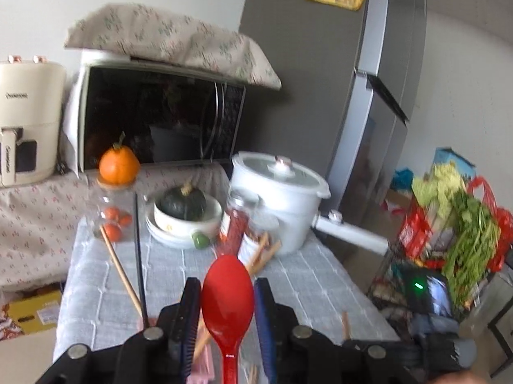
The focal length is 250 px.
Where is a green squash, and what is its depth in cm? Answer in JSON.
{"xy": [183, 202], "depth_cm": 51.0}
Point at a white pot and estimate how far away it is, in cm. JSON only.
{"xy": [290, 191], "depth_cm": 48.4}
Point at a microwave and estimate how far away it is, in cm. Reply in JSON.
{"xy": [172, 114], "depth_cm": 56.7}
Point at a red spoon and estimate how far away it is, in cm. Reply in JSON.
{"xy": [227, 294], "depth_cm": 11.5}
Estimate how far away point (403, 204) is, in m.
2.139
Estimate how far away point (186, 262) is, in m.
0.494
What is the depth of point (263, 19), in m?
0.726
